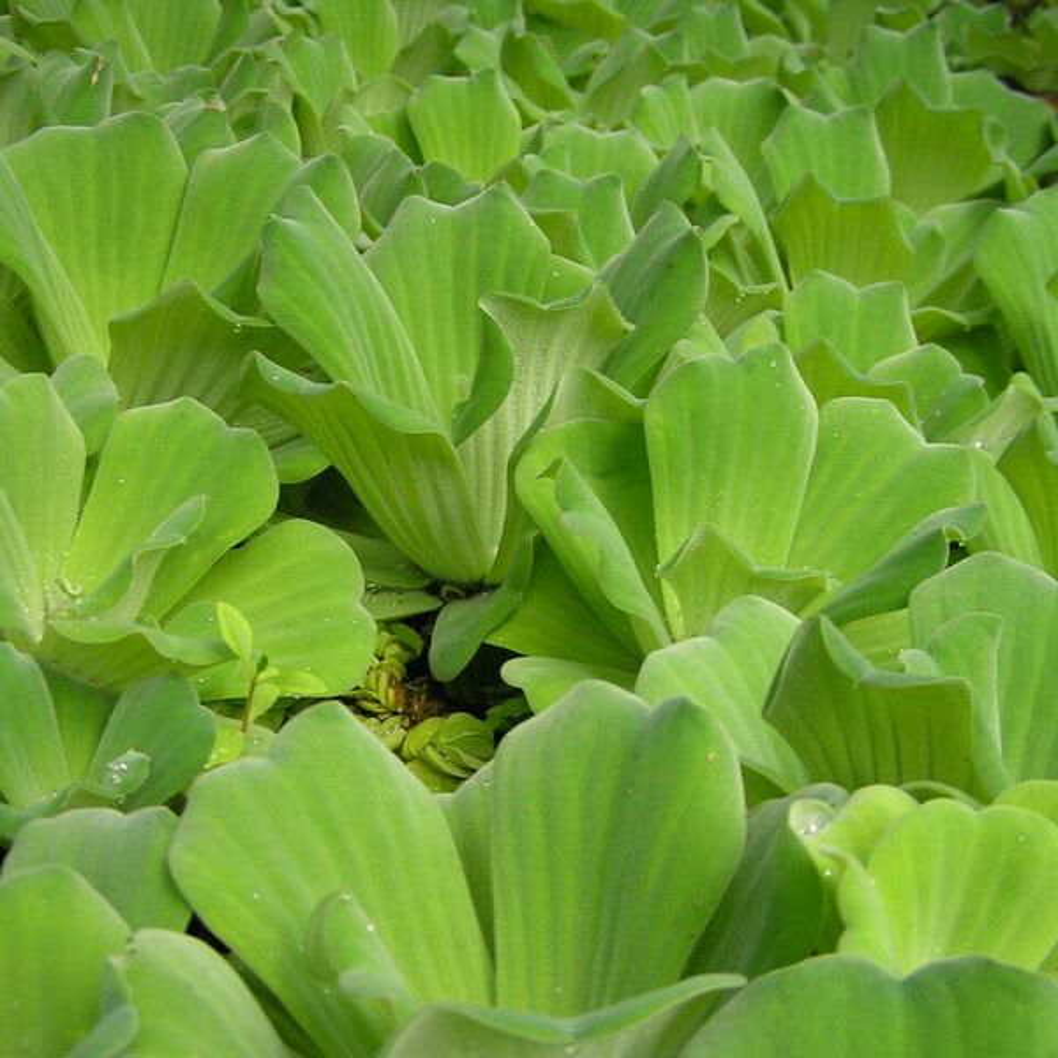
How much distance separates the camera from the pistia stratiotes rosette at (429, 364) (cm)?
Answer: 86.3 cm
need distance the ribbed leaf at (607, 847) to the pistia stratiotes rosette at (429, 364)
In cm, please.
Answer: 27.4 cm
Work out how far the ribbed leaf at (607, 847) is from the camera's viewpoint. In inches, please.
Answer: 24.9 in
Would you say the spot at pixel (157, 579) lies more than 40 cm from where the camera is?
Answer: Yes
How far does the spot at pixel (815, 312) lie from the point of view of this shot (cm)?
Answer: 94.4 cm
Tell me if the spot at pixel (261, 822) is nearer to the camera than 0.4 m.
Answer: No
